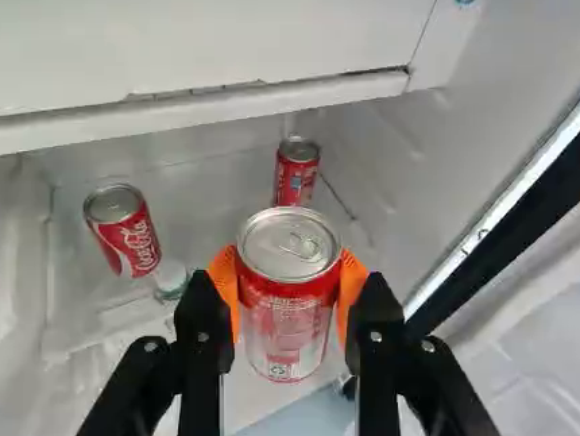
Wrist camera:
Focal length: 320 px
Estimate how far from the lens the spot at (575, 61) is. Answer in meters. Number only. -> 0.198
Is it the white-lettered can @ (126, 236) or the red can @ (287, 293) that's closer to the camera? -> red can
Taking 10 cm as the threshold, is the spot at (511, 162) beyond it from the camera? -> yes
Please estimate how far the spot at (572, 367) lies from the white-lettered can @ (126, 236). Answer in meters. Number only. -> 0.387
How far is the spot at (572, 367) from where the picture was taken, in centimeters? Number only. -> 23.0
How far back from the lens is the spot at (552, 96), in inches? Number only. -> 8.5
